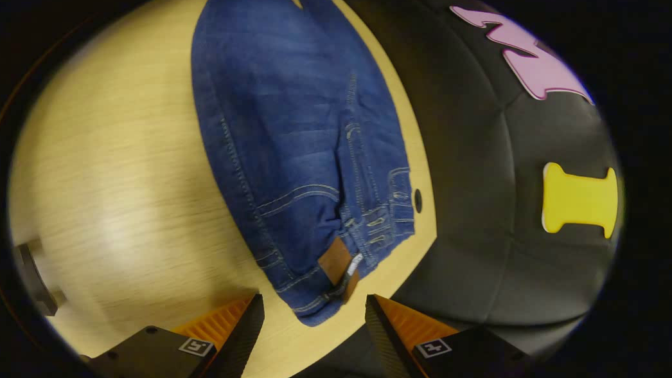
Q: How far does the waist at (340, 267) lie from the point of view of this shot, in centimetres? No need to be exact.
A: 19 centimetres, roughly.
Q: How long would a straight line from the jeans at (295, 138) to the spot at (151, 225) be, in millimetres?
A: About 138 millimetres, straight-line.
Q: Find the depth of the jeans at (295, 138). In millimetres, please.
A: It's roughly 175 millimetres from the lens.
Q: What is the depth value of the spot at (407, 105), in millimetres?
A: Around 490 millimetres.
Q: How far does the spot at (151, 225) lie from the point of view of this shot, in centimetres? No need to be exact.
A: That's 9 centimetres.
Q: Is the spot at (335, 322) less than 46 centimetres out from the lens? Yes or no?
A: Yes.
